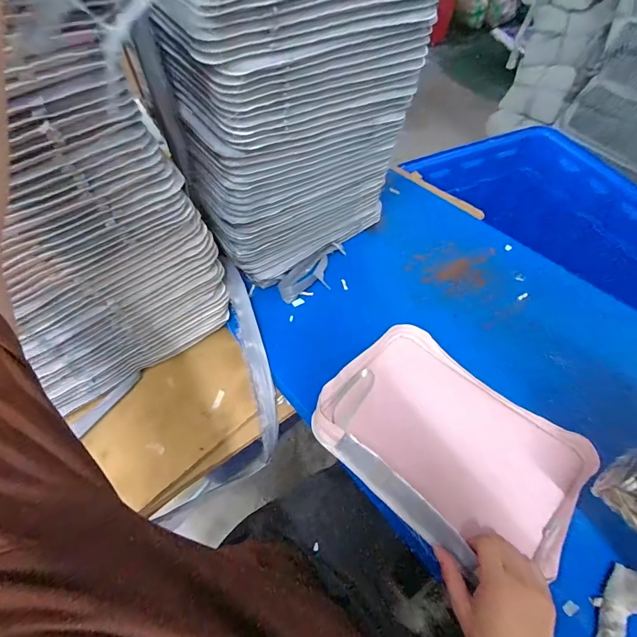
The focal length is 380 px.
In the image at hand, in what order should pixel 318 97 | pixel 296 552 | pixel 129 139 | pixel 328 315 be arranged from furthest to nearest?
1. pixel 328 315
2. pixel 296 552
3. pixel 318 97
4. pixel 129 139

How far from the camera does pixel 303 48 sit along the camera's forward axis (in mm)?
399

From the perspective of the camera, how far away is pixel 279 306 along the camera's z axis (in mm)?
670

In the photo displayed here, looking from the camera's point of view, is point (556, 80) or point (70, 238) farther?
point (556, 80)

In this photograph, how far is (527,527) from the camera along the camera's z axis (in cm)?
45.0

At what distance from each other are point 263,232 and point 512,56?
2.059 meters

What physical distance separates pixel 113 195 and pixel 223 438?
359 millimetres

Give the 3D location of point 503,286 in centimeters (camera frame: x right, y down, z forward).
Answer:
(34.1, -5.9, 69.2)

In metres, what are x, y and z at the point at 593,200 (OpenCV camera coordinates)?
(0.868, -0.372, 1.185)

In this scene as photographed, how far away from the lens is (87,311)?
466 mm

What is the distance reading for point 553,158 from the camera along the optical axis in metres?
1.227

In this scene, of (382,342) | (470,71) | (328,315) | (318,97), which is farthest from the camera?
(470,71)

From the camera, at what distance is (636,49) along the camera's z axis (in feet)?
4.656

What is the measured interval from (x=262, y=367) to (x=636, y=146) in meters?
1.904

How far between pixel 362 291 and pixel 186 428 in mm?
378

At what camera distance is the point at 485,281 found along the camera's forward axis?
0.700 meters

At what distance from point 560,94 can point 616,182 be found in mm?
888

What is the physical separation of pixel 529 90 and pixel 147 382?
222.5 cm

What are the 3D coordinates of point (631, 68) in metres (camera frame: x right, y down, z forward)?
(1.214, -0.970, 1.456)

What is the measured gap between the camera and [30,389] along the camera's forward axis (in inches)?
8.52

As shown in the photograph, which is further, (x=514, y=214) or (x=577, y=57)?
(x=577, y=57)

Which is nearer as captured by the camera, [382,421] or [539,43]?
[382,421]

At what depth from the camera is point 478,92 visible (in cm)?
211.2
